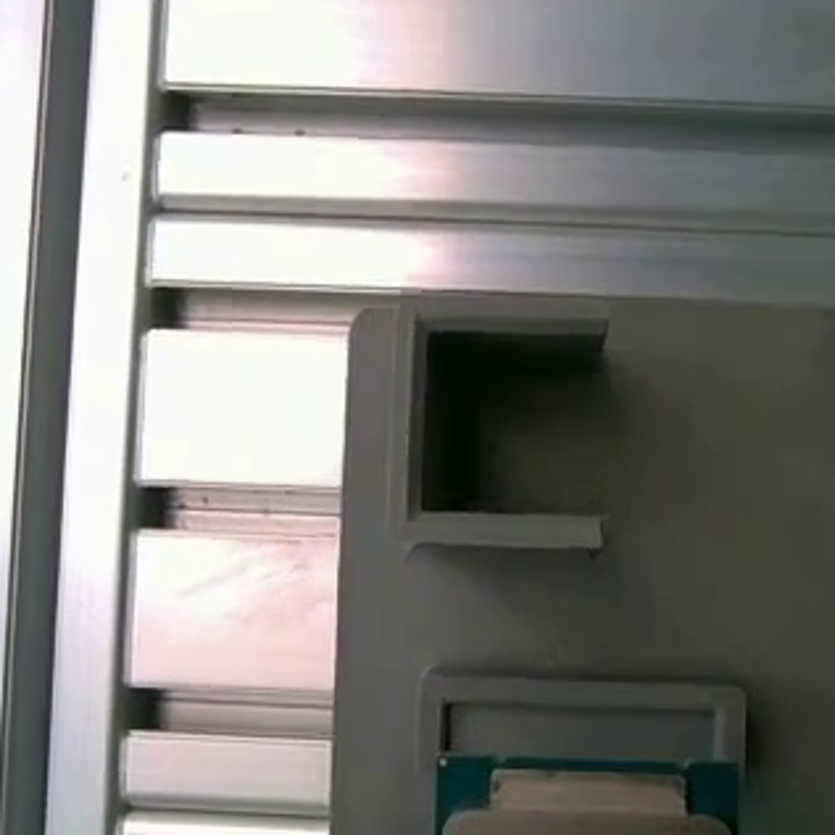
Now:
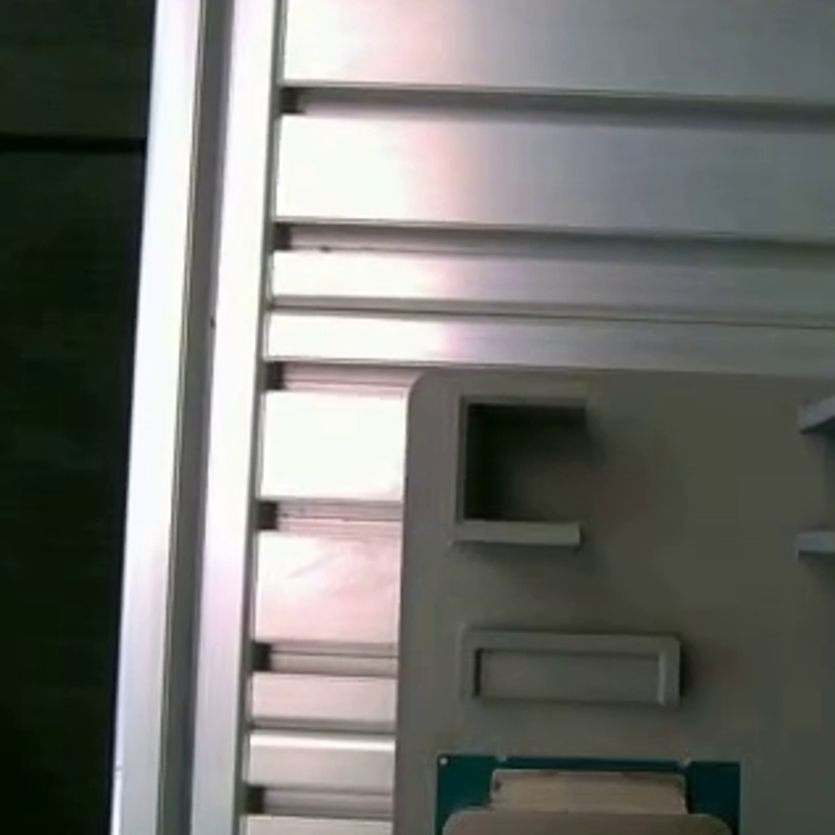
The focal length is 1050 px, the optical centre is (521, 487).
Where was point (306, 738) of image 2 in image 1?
[203, 825]
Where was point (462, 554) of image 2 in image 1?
[425, 562]
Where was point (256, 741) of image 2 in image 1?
[132, 829]
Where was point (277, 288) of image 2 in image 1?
[167, 184]
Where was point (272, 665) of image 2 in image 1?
[159, 718]
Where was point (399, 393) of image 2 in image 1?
[338, 333]
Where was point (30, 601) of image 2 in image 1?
out of view
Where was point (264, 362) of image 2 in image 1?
[148, 288]
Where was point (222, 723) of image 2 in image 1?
[84, 803]
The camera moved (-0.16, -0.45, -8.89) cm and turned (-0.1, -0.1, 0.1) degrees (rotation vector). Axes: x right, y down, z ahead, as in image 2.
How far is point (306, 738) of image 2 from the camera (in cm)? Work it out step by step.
Match in image 1: (203, 825)
Lens distortion: small
With the camera's turn undone = (203, 825) rotated by (0.1, 0.1, -0.1) degrees = (206, 823)
Disparity in x = 206 - 306 = -100 px
Pixels from centre = 206 - 521 = -315 px
Depth = (focal length * move right - pixels from centre * move ahead) / disparity = (1050 * (-0.16) - (-315) * (-8.89)) / (-100) = (-168 - 2800.35) / (-100) = -2968.35 / (-100) = 29.7 cm
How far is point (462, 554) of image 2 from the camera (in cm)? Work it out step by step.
Match in image 1: (425, 562)
Lens distortion: small
With the camera's turn undone = (425, 562) rotated by (0.1, 0.1, -0.1) degrees = (427, 560)
Disparity in x = 427 - 462 = -35 px
Pixels from centre = 427 - 521 = -94 px
Depth = (focal length * move right - pixels from centre * move ahead) / disparity = (1050 * (-0.16) - (-94) * (-8.89)) / (-35) = (-168 - 835.66) / (-35) = -1003.66 / (-35) = 28.7 cm
